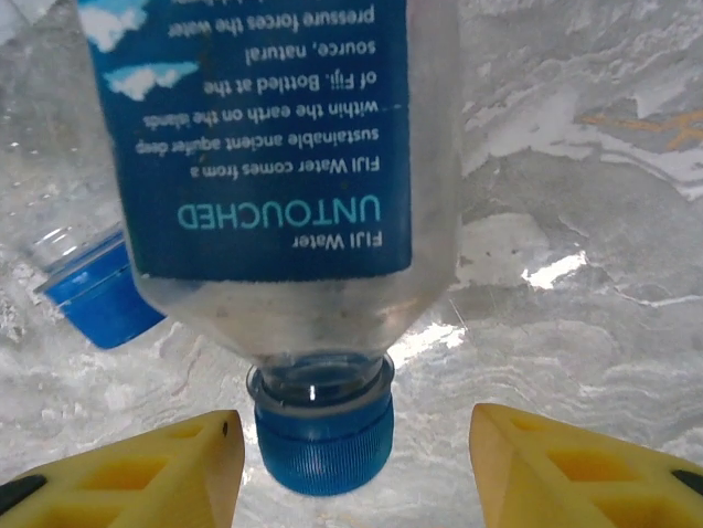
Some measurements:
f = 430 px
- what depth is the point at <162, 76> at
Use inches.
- Roughly 2.0 inches
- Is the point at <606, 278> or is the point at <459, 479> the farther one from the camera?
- The point at <459, 479>
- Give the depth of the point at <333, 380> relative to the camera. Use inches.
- Roughly 3.1 inches
